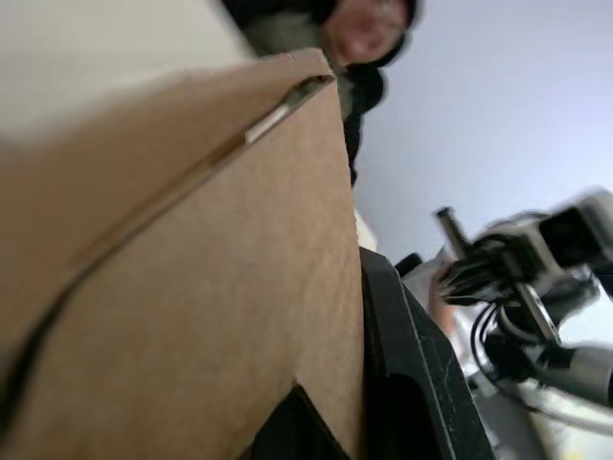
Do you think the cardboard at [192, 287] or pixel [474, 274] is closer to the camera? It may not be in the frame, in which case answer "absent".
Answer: The cardboard at [192, 287].
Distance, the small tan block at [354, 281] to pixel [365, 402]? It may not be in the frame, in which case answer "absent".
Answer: absent
